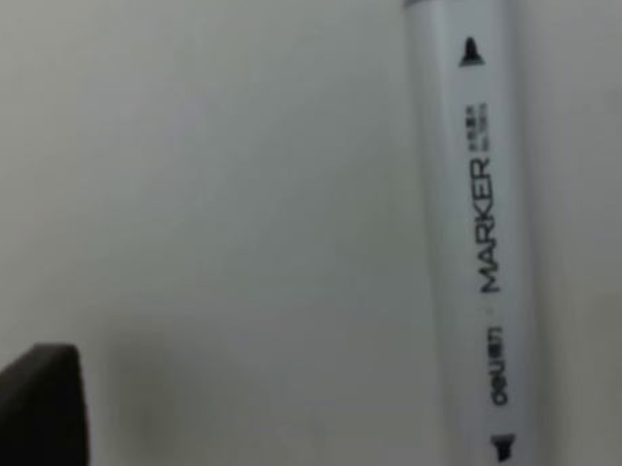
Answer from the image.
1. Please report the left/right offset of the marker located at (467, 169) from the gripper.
Right 1.9 centimetres.
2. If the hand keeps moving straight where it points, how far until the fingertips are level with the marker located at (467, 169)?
2.2 centimetres.
